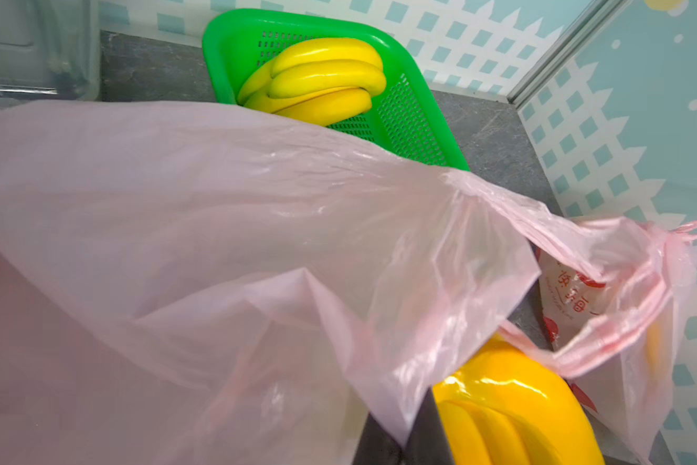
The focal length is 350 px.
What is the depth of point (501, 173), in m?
0.653
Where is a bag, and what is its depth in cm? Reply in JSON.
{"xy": [624, 389], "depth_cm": 42.3}
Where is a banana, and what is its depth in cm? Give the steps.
Pixel: (306, 78)
Opposite edges: (271, 79), (384, 77)
Span in the image = √((384 - 271)² + (79 - 77)²) = 113 px
True span ≈ 14.1 cm
Distance from the camera = focal length · true span / span in the image = 350 · 14.1 / 113 = 43.7 cm
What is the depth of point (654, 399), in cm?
43.3
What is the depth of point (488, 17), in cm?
61.7
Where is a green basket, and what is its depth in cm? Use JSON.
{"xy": [246, 37], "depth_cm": 40.7}
